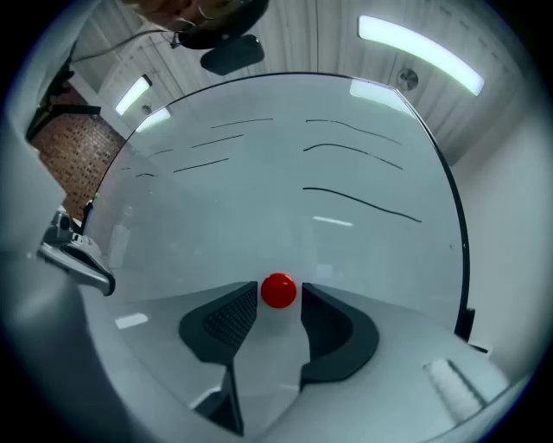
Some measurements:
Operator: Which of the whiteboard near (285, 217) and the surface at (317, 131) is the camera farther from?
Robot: The surface at (317, 131).
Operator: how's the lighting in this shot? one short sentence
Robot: It's brightly lit by overhead ceiling lights, with some glare reflecting off the board.
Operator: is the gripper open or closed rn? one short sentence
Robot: It's partly open, with a narrow gap between the two black fingers.
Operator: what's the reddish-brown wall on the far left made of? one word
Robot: Brick
